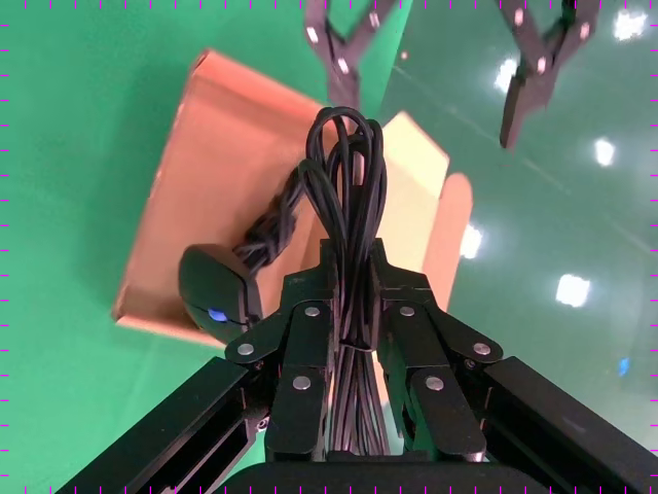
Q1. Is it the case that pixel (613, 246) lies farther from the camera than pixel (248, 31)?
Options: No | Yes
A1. Yes

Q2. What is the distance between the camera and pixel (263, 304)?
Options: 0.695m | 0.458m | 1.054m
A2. 0.458m

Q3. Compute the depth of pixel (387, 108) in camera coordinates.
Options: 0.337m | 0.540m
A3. 0.540m

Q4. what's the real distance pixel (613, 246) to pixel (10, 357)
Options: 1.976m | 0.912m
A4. 0.912m

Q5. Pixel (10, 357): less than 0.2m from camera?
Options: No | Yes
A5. No

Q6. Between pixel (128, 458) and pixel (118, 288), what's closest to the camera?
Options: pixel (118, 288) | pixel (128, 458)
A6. pixel (128, 458)

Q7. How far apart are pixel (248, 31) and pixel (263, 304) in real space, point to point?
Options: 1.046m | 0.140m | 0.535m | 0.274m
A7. 0.274m

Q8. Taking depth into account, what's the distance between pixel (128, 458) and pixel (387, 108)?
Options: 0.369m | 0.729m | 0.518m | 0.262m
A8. 0.518m

